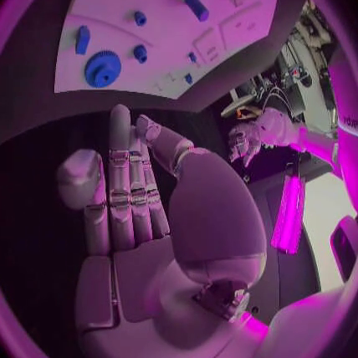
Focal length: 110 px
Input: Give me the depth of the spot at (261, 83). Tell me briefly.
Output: Depth: 945 millimetres.
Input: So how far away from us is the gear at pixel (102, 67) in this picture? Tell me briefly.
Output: Around 110 millimetres.
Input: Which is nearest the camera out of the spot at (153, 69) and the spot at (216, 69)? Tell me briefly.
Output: The spot at (153, 69), I think.
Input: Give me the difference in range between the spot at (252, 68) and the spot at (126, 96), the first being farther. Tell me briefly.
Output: Looks like 152 millimetres.
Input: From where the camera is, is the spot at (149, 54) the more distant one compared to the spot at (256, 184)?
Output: No.
